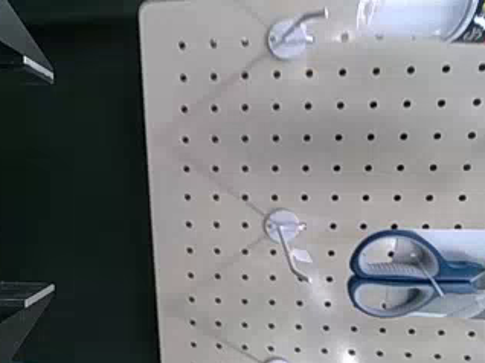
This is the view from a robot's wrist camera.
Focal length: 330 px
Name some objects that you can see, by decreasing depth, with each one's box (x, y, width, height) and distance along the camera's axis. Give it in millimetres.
white pegboard hook: [264, 209, 49, 73], 328 mm
white pegboard hook: [267, 8, 61, 51], 293 mm

